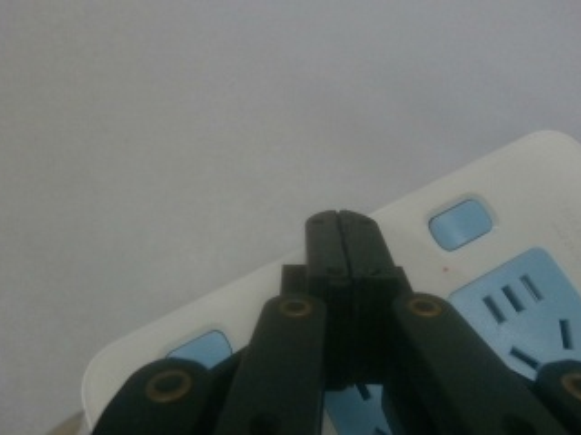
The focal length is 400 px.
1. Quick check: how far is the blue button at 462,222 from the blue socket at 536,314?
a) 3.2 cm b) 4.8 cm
a)
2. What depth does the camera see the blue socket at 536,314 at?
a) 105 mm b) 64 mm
a)
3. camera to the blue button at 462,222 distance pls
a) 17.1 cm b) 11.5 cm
b)
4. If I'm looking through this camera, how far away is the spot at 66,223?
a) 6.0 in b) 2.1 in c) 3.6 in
a)
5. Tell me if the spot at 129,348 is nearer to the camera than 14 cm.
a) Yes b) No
a)
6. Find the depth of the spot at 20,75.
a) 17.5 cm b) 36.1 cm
a)
